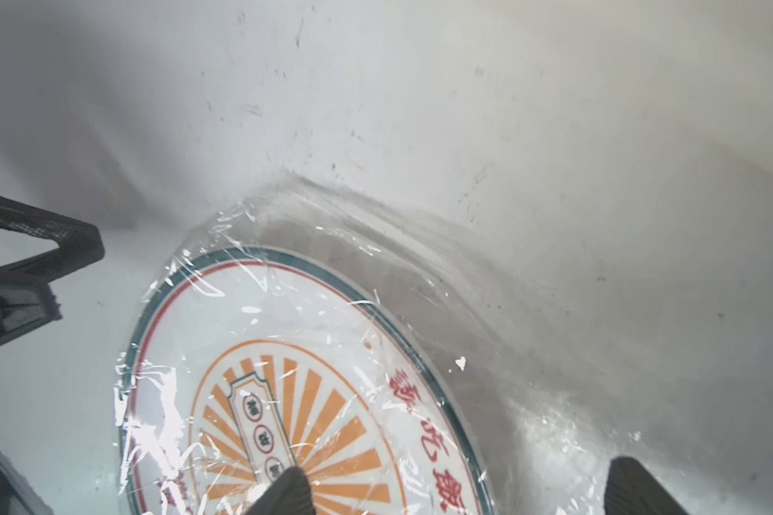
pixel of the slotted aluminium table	slotted aluminium table not visible
the plastic wrap at [548, 420] left or right of hand	right
